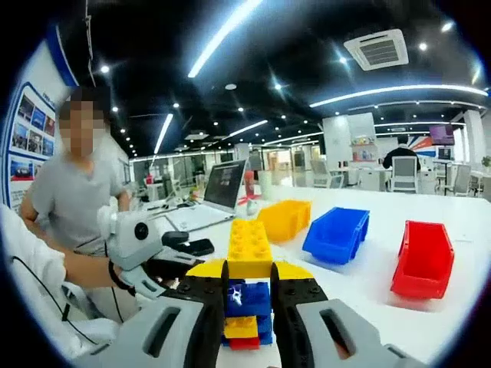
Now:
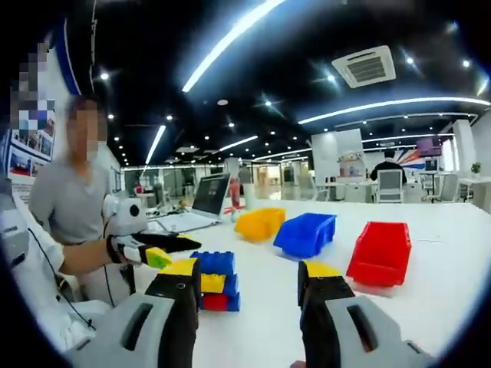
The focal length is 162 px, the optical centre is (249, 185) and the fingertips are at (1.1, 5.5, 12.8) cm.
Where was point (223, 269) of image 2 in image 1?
[256, 310]
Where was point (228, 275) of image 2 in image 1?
[261, 315]
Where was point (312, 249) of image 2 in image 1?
[348, 255]
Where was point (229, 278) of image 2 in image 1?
[263, 317]
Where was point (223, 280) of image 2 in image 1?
[255, 321]
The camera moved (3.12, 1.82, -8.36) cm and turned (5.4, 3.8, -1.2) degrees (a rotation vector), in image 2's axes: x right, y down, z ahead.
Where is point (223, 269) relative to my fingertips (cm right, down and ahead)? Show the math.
Same point in image 1: (256, 310)
Lens distortion: too large to triangulate
Estimated depth ≈ 18.8 cm
Right of the camera ≈ -3.4 cm
Down from the camera ≈ 11.0 cm
From the fingertips = (right, down, depth) − fingertips = (-3.4, 11.0, 18.8) − (1.1, 5.5, 12.8) = (-4.5, 5.5, 6.0) cm
Between the fingers? no
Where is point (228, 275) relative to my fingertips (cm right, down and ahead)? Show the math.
Same point in image 1: (261, 315)
Lens distortion: too large to triangulate
Estimated depth ≈ 18.7 cm
Right of the camera ≈ -2.7 cm
Down from the camera ≈ 11.8 cm
From the fingertips = (right, down, depth) − fingertips = (-2.7, 11.8, 18.7) − (1.1, 5.5, 12.8) = (-3.8, 6.3, 5.9) cm
Between the fingers? no
